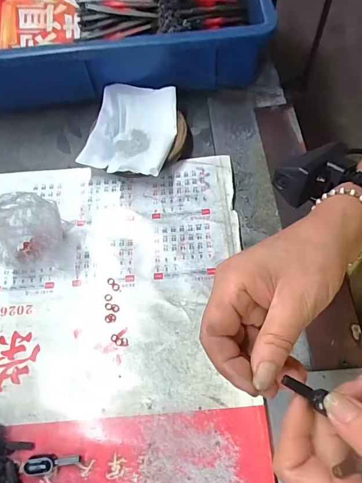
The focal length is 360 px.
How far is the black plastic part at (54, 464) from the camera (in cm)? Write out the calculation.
Endpoints: (22, 465), (81, 465)
Real size ≈ 4.7 cm
Apparent size = 81 − 22 = 59 px
Depth = focal length × real size ÷ apparent size = 360 × 4.7 ÷ 59 = 28.7 cm
